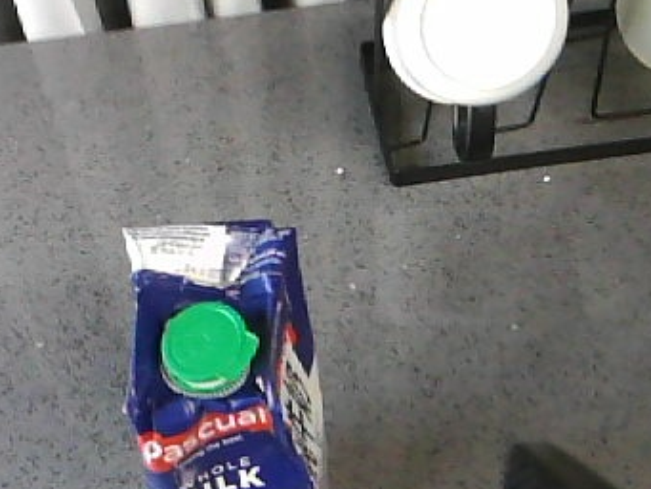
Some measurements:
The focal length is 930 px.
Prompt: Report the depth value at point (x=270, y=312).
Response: 32.9 centimeters

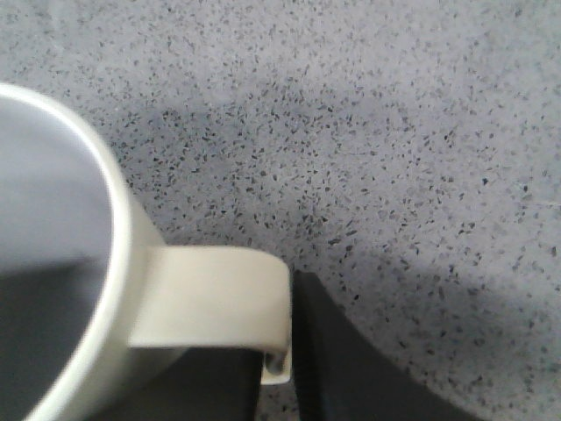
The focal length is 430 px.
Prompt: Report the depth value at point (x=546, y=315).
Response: 15.0 centimeters

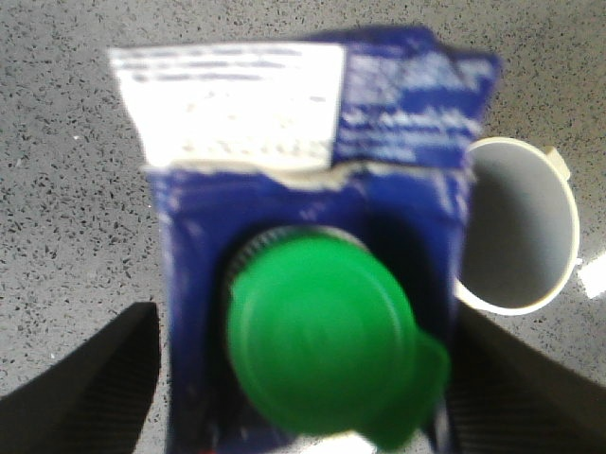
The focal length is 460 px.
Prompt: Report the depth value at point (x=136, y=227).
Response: 26.1 centimeters

